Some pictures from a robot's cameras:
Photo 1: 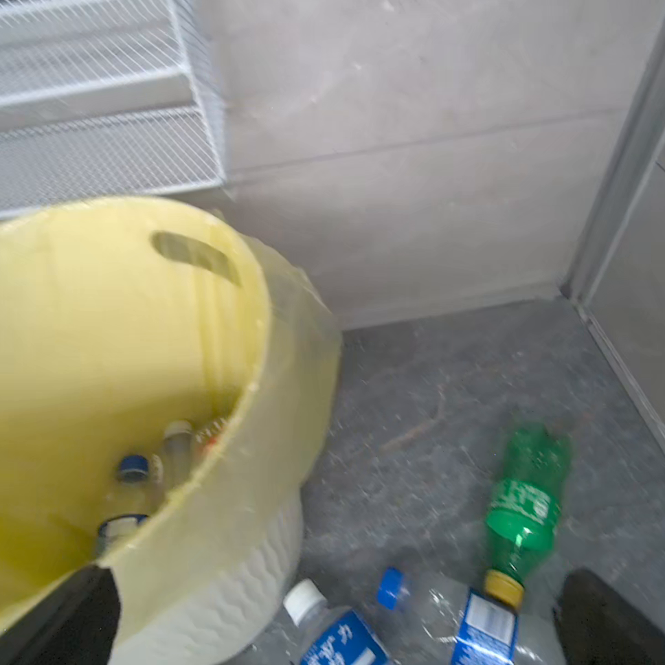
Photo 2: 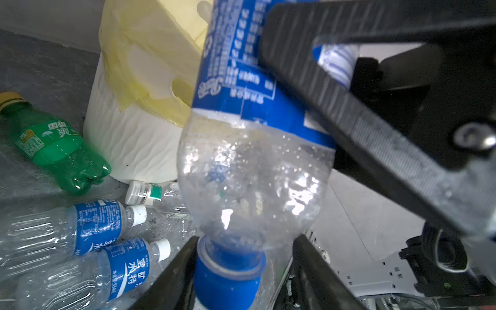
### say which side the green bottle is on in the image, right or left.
Left.

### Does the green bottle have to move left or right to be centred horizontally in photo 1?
Left.

